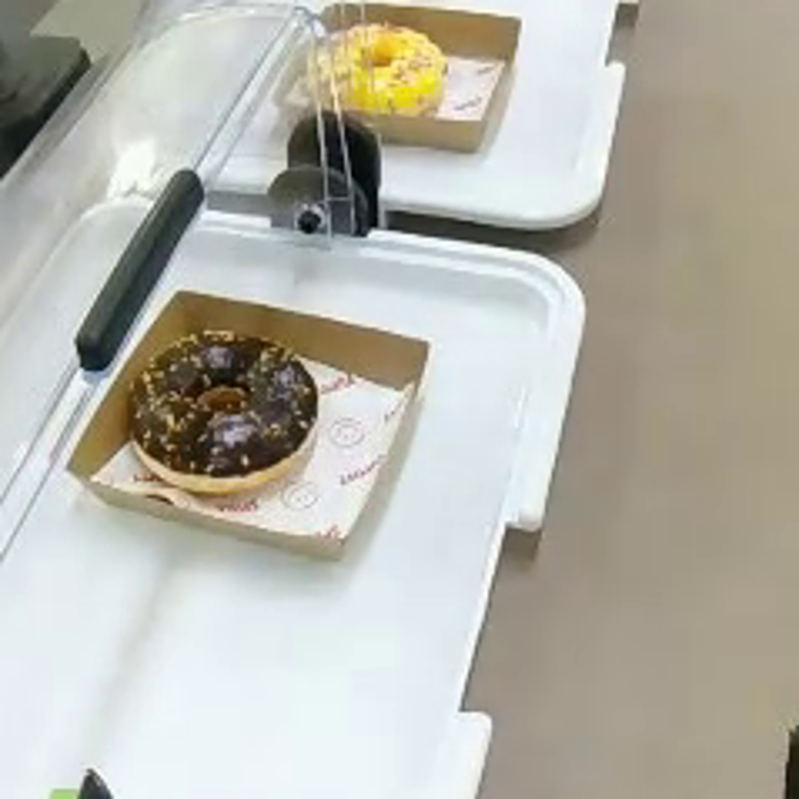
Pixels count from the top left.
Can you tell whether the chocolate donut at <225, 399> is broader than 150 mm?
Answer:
no
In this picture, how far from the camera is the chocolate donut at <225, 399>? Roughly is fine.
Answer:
Depth: 582 mm.
